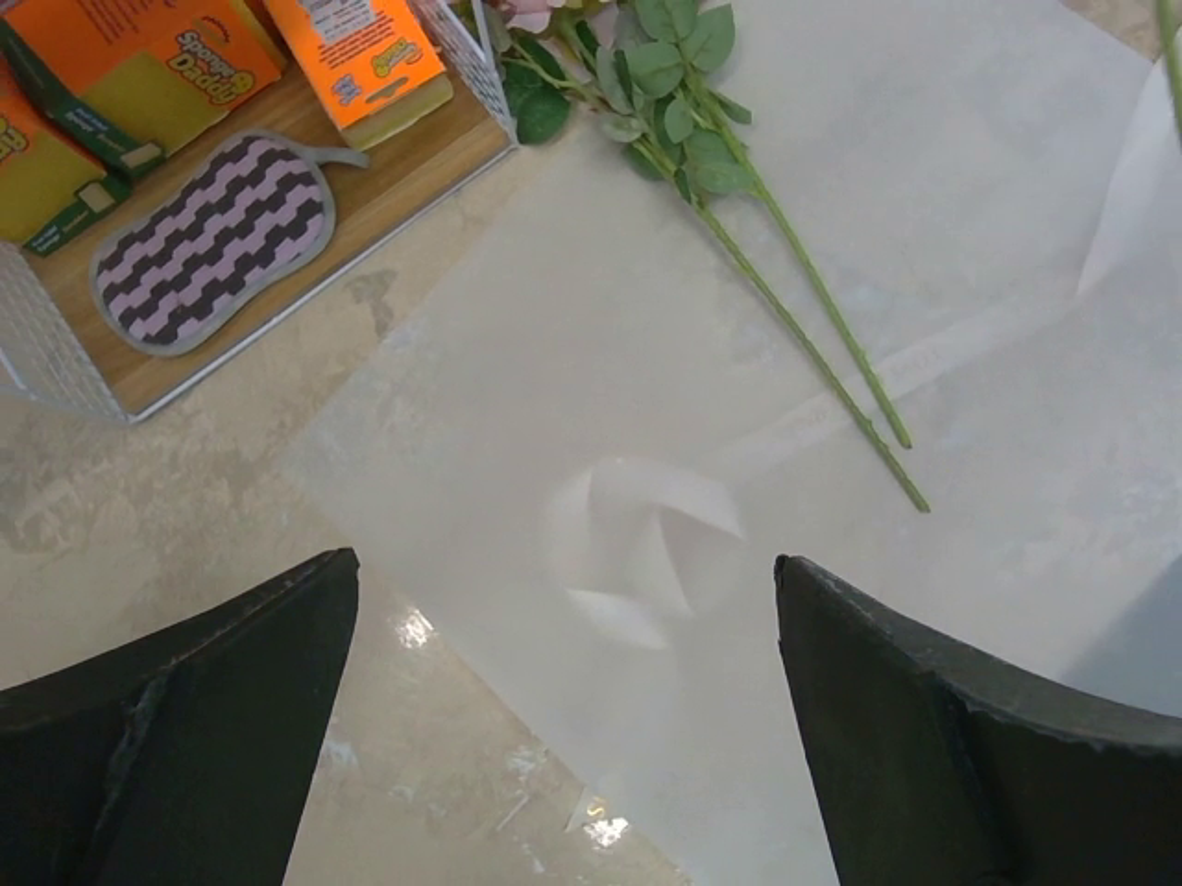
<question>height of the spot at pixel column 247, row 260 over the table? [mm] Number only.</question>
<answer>30</answer>
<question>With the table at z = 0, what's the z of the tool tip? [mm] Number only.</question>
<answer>282</answer>
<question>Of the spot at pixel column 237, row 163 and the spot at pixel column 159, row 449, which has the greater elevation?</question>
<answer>spot at pixel column 237, row 163</answer>
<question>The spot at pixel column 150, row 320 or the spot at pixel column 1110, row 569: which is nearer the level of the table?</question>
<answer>spot at pixel column 1110, row 569</answer>
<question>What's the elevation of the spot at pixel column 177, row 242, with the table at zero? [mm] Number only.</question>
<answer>33</answer>
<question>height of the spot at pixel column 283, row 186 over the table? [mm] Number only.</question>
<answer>33</answer>
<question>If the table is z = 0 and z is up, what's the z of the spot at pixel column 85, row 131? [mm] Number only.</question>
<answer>66</answer>
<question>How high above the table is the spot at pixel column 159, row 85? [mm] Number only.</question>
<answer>64</answer>
